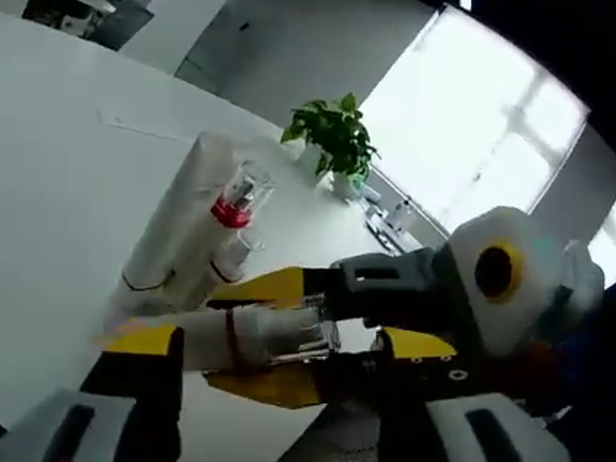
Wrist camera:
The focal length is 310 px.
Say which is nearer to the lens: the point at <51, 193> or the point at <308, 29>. The point at <51, 193>
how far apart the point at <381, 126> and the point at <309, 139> Approximately 5.1 feet
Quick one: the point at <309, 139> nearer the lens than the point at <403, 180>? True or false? True
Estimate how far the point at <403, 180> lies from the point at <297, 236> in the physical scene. Approximately 6.7 feet
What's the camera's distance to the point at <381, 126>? Approximately 8.4 feet
